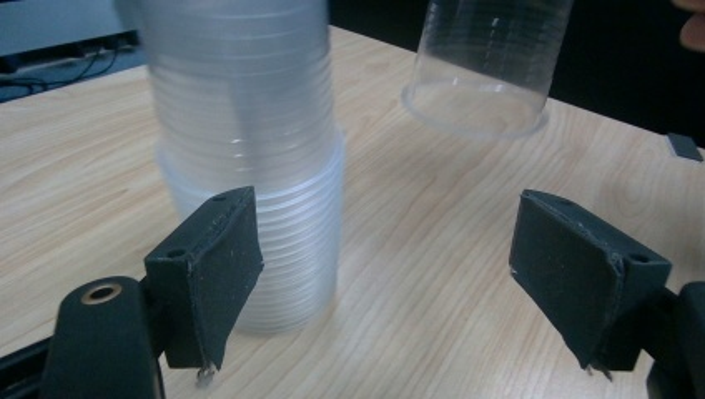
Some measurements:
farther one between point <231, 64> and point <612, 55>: Point <612, 55>.
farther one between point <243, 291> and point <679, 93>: Point <679, 93>.
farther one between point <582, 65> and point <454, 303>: Point <582, 65>.
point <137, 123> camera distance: 31 centimetres.
